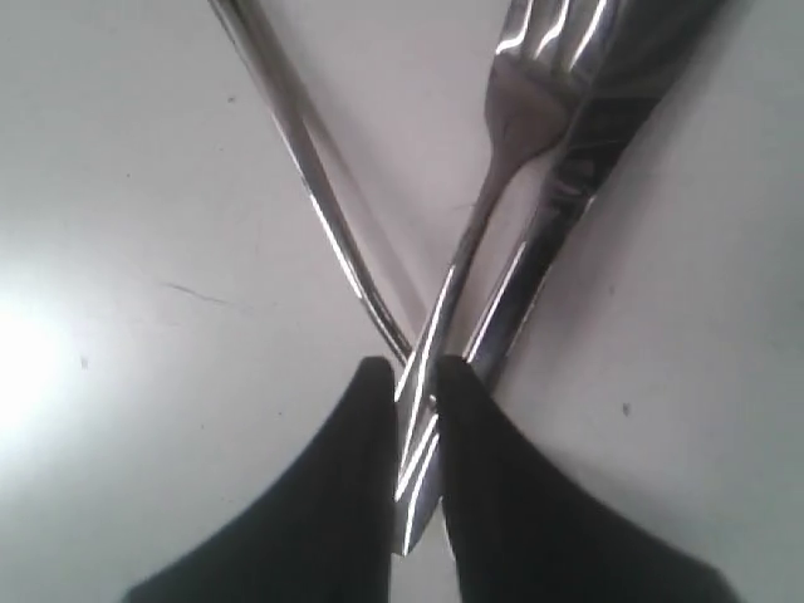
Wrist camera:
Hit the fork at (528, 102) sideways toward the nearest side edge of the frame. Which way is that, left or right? Right
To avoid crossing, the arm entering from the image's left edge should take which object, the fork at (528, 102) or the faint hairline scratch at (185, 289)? The faint hairline scratch
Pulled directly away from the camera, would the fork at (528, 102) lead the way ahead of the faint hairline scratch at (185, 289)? No
